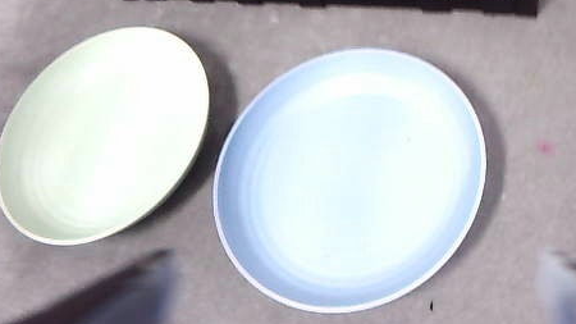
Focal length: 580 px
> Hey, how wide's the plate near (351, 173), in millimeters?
About 199 mm across.
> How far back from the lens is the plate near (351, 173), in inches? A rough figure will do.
It's 17 in away.
